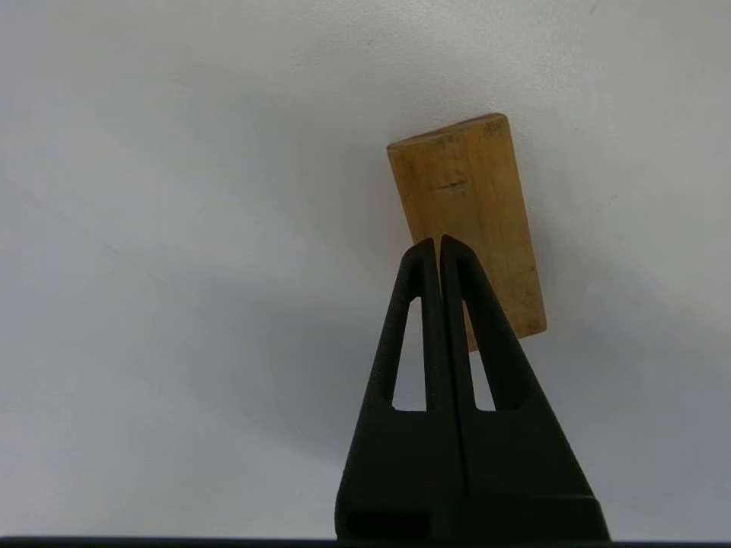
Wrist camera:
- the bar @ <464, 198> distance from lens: 5.2 inches
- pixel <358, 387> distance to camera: 6.8 inches
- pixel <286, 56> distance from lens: 5.4 inches
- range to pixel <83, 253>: 6.2 inches
